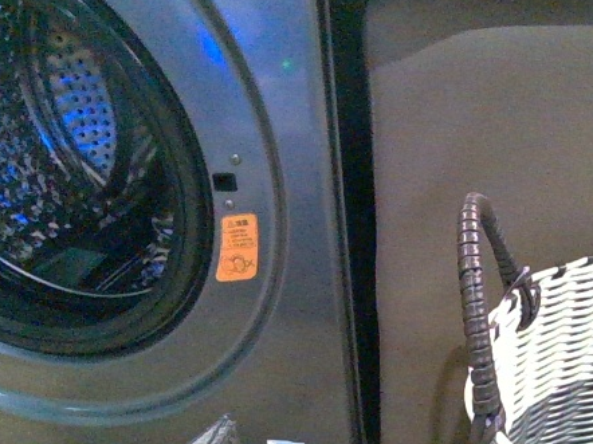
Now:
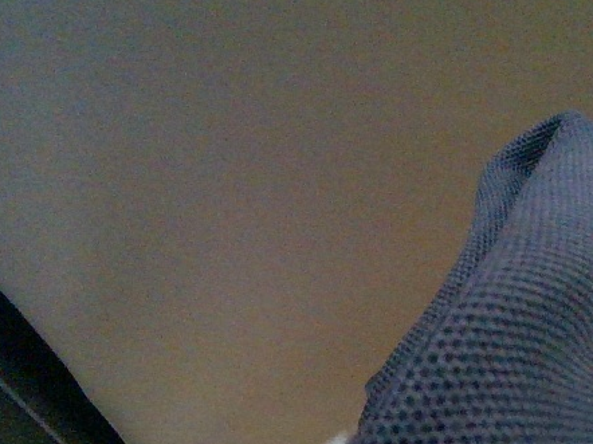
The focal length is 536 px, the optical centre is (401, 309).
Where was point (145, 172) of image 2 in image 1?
[465, 129]
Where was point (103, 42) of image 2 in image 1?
[476, 74]
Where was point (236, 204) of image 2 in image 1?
[496, 152]
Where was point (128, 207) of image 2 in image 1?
[450, 144]
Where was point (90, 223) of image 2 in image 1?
[430, 148]
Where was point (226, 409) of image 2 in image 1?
[438, 270]
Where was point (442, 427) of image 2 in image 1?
moved
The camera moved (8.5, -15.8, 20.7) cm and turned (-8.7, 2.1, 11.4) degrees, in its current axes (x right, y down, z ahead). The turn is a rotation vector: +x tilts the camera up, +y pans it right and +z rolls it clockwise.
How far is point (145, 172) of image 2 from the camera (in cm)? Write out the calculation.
Same point in image 1: (465, 129)
Lens distortion: small
Without the rotation = (465, 129) rotated by (8.7, -2.1, -11.4) degrees = (401, 26)
Disparity in x = 401 - 145 = 256 px
Pixels from centre = 401 - 401 = 0 px
Depth = (focal length * move right - pixels from centre * move ahead) / disparity = (536 * 8.5 - 0 * 20.7) / 256 = (4556 - 0) / 256 = 4556 / 256 = 17.8 cm
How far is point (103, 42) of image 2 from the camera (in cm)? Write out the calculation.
Same point in image 1: (476, 74)
Lens distortion: small
Without the rotation = (476, 74) rotated by (8.7, -2.1, -11.4) degrees = (401, -39)
Disparity in x = 401 - 103 = 298 px
Pixels from centre = 401 - 401 = 0 px
Depth = (focal length * move right - pixels from centre * move ahead) / disparity = (536 * 8.5 - 0 * 20.7) / 298 = (4556 - 0) / 298 = 4556 / 298 = 15.3 cm
